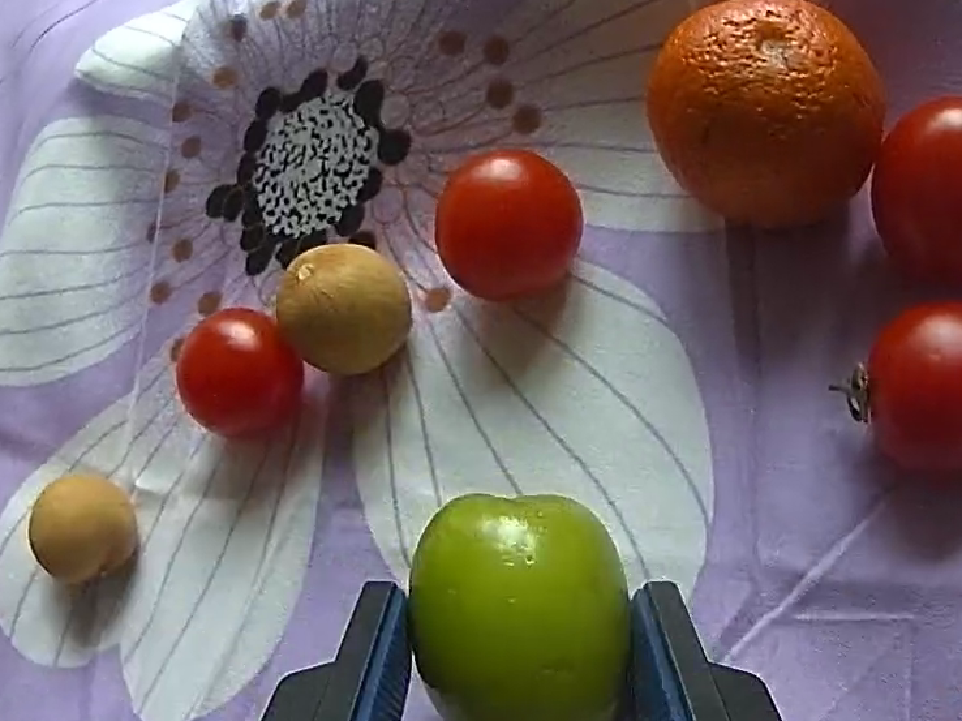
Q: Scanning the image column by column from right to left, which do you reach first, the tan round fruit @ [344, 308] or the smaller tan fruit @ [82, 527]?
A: The tan round fruit
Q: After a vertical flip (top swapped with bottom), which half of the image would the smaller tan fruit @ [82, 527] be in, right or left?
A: Left
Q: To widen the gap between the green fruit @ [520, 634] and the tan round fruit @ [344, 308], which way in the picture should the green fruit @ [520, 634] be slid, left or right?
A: Right
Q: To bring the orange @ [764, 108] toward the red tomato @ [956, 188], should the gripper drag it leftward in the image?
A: No
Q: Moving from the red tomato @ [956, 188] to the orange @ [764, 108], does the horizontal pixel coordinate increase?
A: No
